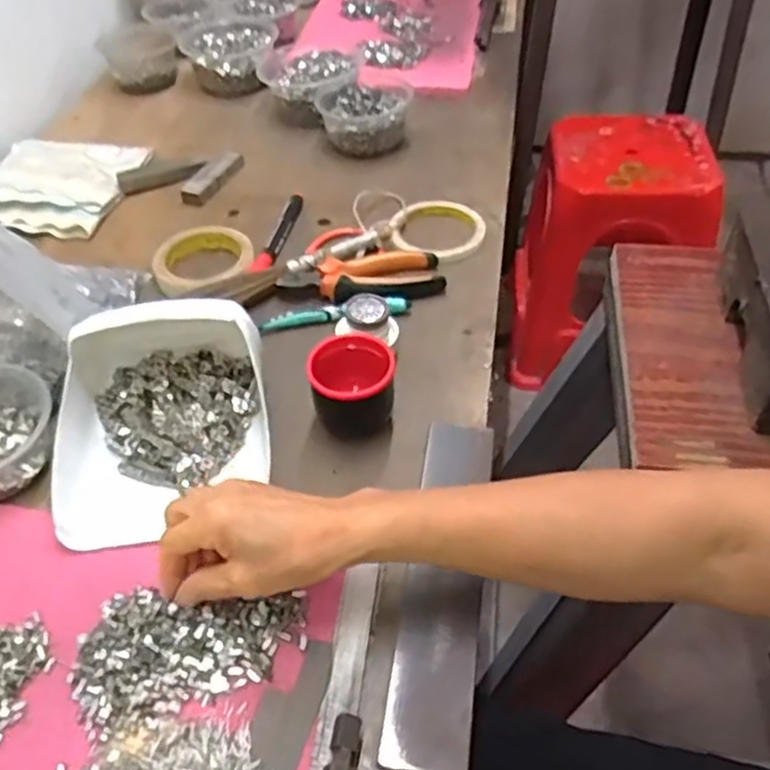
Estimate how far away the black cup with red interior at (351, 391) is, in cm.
55.5
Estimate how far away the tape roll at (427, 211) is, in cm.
74.0
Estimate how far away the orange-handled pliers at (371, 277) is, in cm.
67.2
